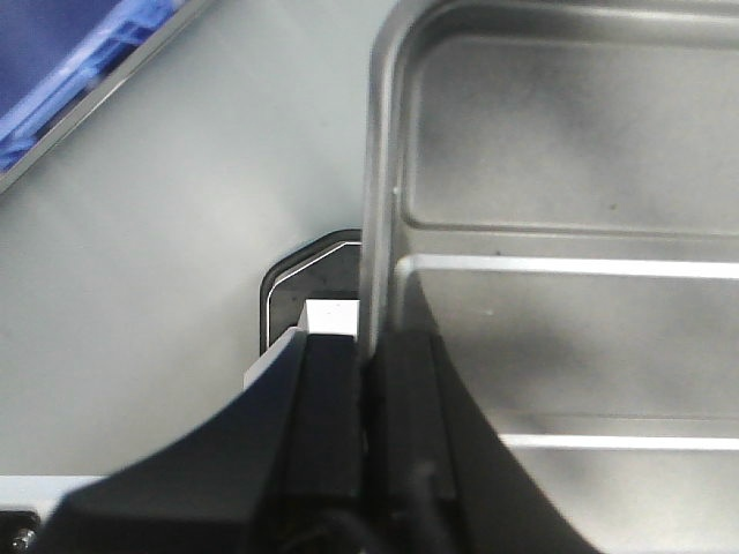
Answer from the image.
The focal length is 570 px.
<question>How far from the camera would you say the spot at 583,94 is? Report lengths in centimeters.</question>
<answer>approx. 11.3 cm</answer>
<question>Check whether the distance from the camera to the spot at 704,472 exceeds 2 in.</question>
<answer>yes</answer>
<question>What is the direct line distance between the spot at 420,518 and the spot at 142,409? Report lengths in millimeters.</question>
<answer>approx. 1042 mm</answer>
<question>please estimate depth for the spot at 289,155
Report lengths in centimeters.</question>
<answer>approx. 95.8 cm</answer>
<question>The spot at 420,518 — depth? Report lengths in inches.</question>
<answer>approx. 2.8 in</answer>
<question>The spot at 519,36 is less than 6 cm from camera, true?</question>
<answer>no</answer>
